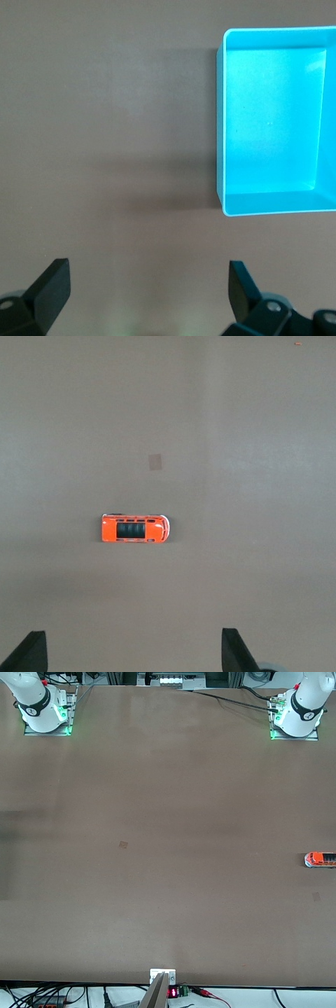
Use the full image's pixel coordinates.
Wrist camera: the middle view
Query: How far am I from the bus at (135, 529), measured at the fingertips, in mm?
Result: 360 mm.
